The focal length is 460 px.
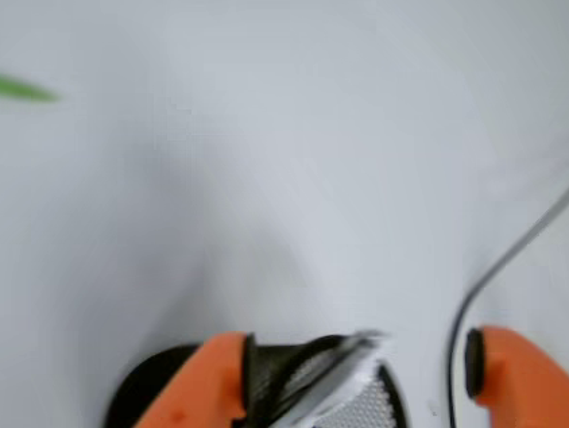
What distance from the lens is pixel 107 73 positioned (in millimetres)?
226

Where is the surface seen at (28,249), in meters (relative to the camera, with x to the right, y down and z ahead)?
(-0.101, 0.014, 0.187)

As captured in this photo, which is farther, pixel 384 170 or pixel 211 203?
pixel 384 170

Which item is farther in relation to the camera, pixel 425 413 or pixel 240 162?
pixel 425 413

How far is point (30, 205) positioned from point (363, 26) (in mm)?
311

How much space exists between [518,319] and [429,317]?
0.207 metres

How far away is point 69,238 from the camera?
0.198 metres

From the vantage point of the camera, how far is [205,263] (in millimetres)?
242

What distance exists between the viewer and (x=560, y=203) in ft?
1.887

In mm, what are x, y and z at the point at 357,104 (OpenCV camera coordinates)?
(59, -88, 370)

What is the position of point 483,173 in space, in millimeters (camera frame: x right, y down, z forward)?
(229, -47, 521)

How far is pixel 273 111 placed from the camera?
301mm

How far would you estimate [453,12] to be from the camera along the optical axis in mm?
454

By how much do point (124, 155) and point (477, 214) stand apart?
0.399m

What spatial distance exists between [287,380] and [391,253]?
9.15 inches

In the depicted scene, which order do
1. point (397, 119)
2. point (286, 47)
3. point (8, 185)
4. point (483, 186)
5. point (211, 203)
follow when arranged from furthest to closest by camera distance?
1. point (483, 186)
2. point (397, 119)
3. point (286, 47)
4. point (211, 203)
5. point (8, 185)

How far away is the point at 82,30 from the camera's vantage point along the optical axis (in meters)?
0.222

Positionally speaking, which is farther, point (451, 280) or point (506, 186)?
point (506, 186)

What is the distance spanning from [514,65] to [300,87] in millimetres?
278

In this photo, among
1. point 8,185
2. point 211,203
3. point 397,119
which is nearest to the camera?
point 8,185

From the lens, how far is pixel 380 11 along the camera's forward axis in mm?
425

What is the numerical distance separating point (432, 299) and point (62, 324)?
308 millimetres

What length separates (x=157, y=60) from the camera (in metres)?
0.247
